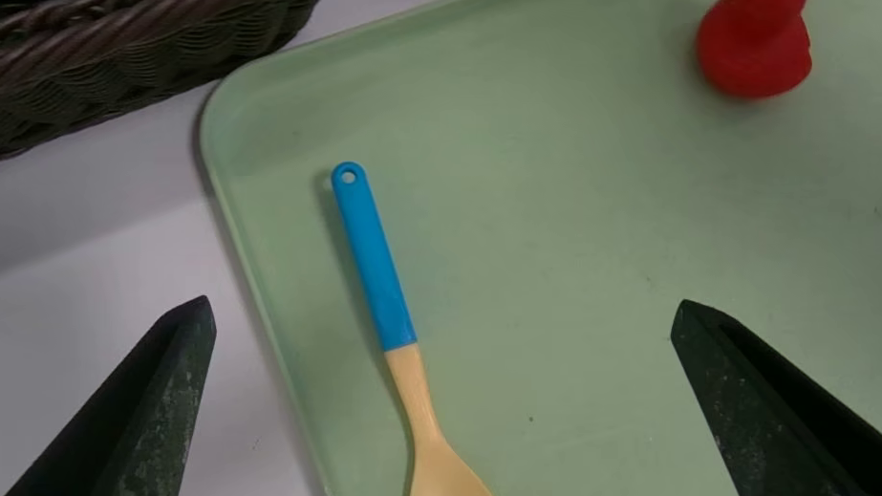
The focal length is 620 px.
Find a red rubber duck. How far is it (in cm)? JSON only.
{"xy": [754, 43], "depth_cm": 25.6}
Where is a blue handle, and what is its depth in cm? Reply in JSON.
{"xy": [354, 199], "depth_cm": 24.6}
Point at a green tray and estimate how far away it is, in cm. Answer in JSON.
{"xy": [596, 194], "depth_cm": 27.1}
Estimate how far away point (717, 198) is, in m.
0.27
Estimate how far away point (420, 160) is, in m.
0.27
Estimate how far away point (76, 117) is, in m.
0.25
